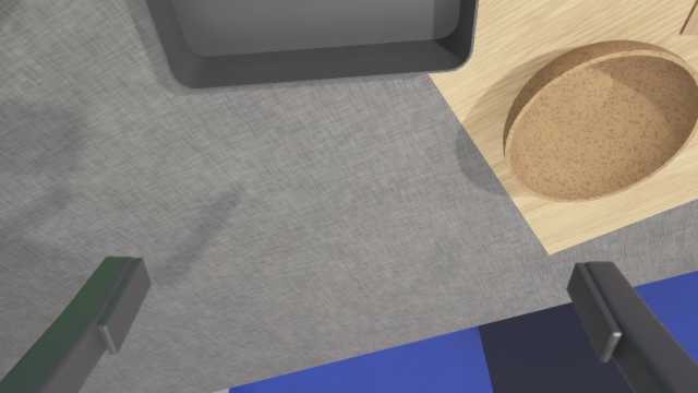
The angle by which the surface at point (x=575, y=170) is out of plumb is 30°.
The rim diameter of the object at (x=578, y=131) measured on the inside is 14.3 cm.
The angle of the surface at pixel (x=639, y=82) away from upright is 47°.
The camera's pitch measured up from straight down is 45°.
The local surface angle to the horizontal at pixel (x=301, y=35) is 0°.
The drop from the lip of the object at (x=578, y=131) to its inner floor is 6.1 cm.
